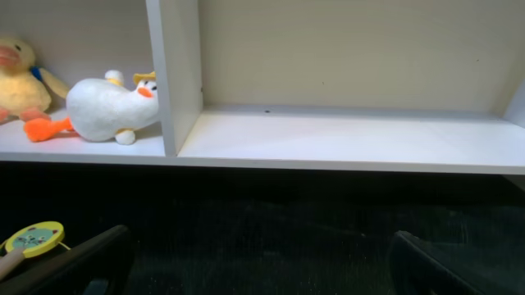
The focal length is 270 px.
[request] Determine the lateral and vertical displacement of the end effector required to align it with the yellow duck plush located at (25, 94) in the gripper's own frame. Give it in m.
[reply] Left 0.341 m and down 0.036 m.
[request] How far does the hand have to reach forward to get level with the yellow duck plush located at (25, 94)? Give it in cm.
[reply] 29.1 cm.
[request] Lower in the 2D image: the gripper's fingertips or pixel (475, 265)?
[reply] Pixel (475, 265).
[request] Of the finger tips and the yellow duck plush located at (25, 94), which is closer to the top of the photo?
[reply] The yellow duck plush located at (25, 94).
